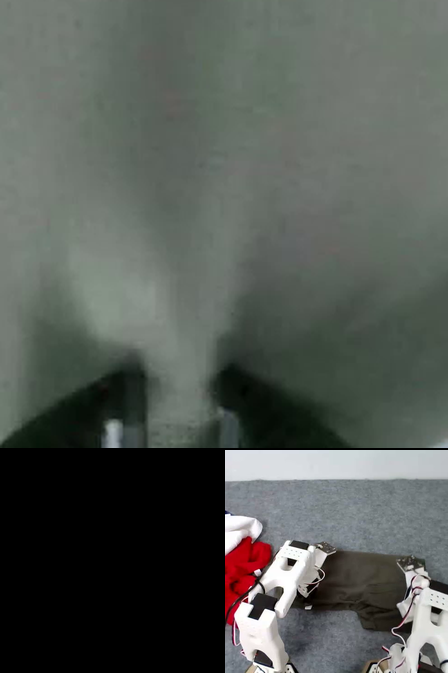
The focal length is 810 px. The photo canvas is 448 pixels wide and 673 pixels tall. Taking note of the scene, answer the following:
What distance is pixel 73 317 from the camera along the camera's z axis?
0.109 m

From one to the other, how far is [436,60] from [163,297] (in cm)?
4.5

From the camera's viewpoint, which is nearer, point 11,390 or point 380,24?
point 380,24

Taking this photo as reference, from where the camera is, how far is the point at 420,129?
0.100 meters

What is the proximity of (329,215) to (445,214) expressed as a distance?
0.015m

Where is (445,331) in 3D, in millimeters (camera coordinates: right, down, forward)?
(31, 15, 117)

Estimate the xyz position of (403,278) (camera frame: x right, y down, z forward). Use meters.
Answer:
(0.024, 0.008, 0.111)

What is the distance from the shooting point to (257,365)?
0.118 meters

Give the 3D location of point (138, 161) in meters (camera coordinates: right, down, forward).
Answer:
(-0.010, -0.007, 0.097)

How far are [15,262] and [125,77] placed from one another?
0.029m

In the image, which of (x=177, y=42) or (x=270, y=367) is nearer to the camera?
(x=177, y=42)

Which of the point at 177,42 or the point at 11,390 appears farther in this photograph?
the point at 11,390

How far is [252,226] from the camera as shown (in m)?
0.104

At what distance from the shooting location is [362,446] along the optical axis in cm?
12.7

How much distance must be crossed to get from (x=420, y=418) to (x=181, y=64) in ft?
0.221

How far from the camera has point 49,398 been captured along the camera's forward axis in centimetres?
11.7

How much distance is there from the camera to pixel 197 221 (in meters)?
0.102

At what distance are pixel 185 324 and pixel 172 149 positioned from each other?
0.027m

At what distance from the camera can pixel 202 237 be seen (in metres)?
0.104

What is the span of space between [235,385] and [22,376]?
30mm

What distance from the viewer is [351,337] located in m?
0.116
